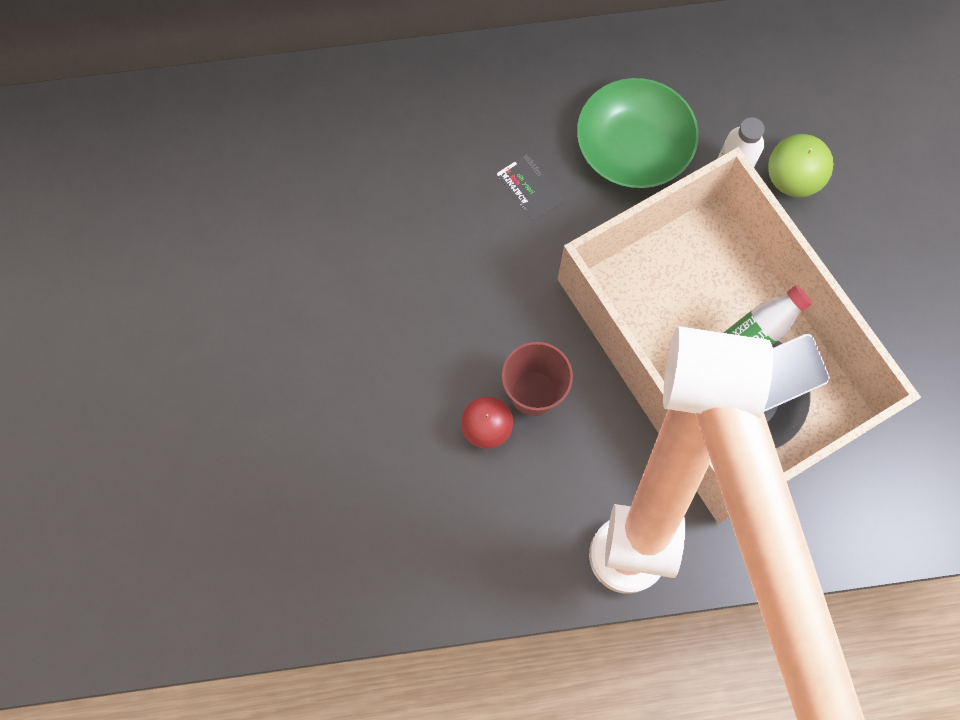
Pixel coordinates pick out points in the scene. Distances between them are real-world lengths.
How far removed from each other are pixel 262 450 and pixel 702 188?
660 mm

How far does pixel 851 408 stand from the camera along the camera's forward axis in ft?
4.709

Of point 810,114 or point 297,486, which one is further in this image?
point 810,114

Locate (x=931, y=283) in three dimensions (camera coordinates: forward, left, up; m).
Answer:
(1.486, -0.602, 0.102)

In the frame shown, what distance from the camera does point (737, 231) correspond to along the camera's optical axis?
150.3 centimetres

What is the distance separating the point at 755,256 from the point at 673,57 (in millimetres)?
317

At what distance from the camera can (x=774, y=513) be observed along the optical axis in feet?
2.998

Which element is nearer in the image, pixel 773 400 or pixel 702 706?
pixel 773 400

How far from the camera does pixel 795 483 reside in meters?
1.411

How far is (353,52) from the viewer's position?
1.580 metres

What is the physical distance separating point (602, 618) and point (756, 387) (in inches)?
21.91

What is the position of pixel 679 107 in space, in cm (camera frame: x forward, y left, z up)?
(152.7, -27.3, 34.6)

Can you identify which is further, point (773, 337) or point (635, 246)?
point (635, 246)

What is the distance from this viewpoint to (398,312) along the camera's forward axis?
58.00 inches

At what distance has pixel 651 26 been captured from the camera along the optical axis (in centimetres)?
159.2

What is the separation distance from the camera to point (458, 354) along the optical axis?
1457mm

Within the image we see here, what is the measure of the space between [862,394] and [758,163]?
0.348 meters
